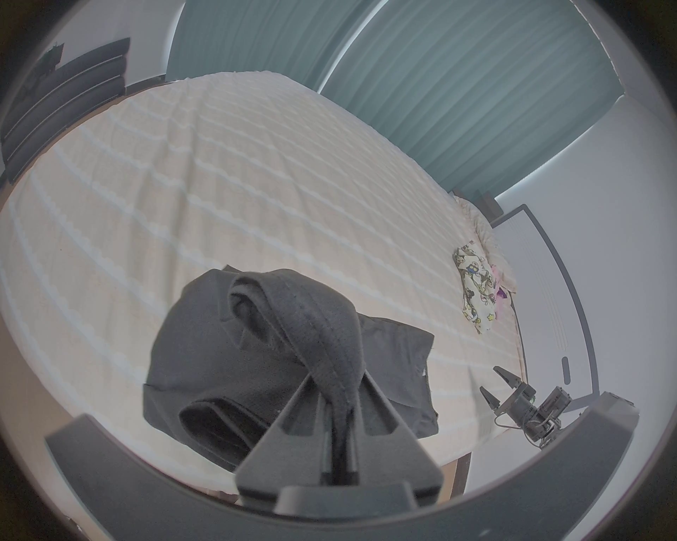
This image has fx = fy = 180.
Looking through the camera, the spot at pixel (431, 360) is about 329 millimetres away.
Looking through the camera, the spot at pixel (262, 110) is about 415 millimetres away.
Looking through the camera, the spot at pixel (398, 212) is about 521 millimetres away.
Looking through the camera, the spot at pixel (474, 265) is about 561 millimetres away.
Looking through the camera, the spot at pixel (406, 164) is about 881 millimetres away.
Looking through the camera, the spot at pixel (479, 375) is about 409 millimetres away.
